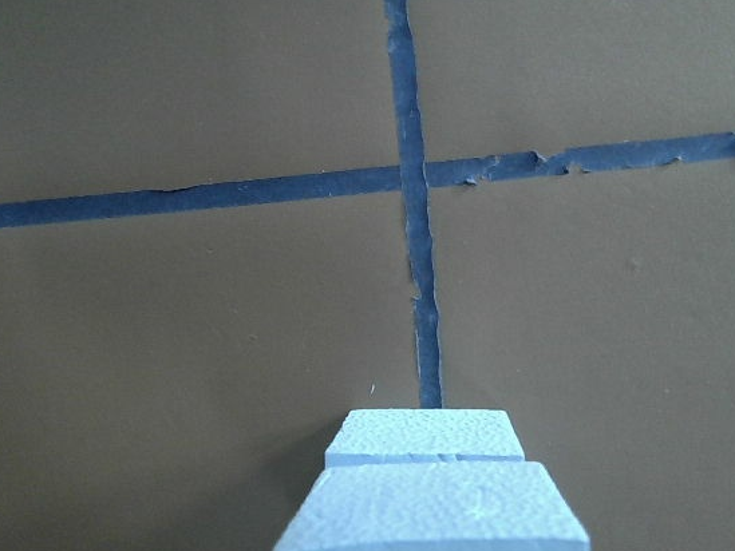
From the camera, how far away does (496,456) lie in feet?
0.623

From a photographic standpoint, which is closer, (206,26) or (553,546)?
(553,546)

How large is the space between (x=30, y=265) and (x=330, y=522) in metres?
0.184

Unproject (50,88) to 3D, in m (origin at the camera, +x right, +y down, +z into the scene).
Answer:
(-0.127, -0.075, 0.255)

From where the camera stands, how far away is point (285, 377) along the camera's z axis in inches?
9.67

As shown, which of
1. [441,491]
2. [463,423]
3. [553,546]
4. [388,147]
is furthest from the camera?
[388,147]

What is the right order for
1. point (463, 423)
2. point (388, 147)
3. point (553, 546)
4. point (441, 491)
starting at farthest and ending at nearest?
point (388, 147) → point (463, 423) → point (441, 491) → point (553, 546)

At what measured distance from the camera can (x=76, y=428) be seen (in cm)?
25.5

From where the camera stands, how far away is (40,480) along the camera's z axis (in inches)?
10.09

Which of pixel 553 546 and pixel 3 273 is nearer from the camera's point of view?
pixel 553 546

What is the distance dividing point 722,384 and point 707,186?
0.075 m

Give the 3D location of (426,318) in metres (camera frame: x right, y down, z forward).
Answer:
(0.023, 0.017, 0.240)

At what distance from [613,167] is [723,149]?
0.041 meters

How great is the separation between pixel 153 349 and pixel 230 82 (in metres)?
0.110

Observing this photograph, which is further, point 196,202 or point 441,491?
point 196,202

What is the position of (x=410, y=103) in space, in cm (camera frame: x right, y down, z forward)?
(1.7, -6.6, 24.0)

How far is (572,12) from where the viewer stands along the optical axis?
0.234 meters

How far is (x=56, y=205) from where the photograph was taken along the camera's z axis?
255 mm

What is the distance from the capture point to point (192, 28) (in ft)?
0.817

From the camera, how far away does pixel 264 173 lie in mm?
246

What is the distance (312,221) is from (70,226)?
98 millimetres

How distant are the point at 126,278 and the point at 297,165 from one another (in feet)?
0.270

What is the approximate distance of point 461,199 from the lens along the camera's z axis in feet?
0.782
